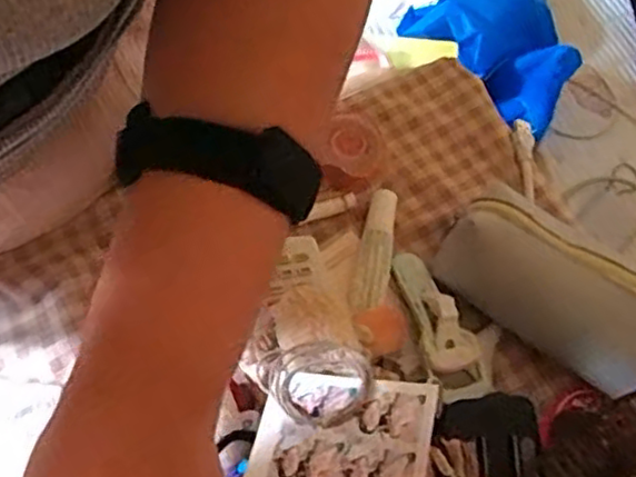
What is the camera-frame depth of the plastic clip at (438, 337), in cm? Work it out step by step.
Edges: (413, 253), (466, 399)
Physical size across the view: about 9.5 cm
Apparent size = sqrt((466 - 413)^2 + (399 - 253)^2) = 155 px
Focal length: about 740 px
Distance from the camera = focal length * physical size / apparent size = 740 * 9.5 / 155 = 45.4 cm
